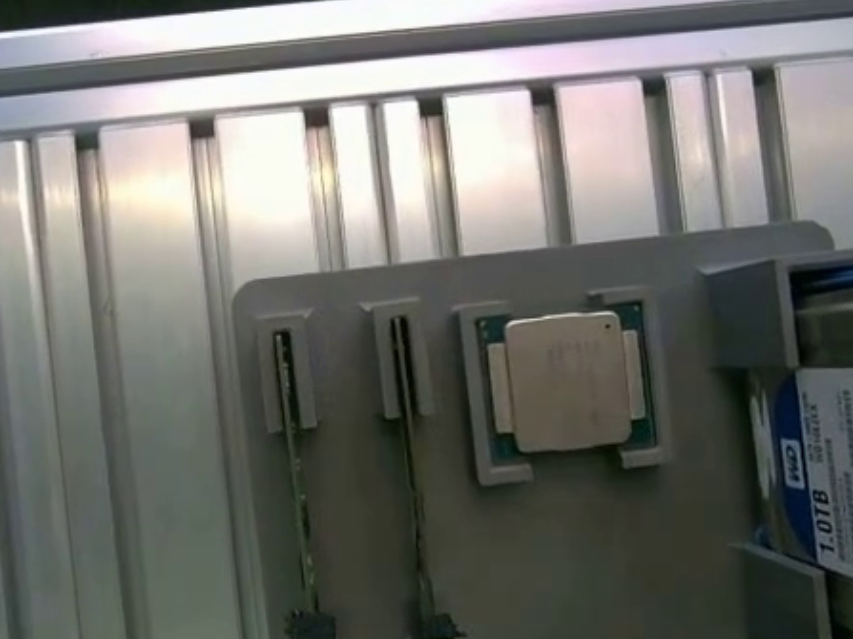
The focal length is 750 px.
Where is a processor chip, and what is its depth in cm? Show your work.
Location: (569, 386)
Opposite edges: (566, 315), (578, 448)
Size in the image = sqrt((578 - 566)^2 + (448 - 315)^2) = 134 px
True size: about 4.3 cm
Depth = focal length * true size / size in the image = 750 * 4.3 / 134 = 24.1 cm
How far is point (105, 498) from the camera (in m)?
0.256
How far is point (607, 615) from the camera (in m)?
0.252
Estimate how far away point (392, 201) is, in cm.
26.1
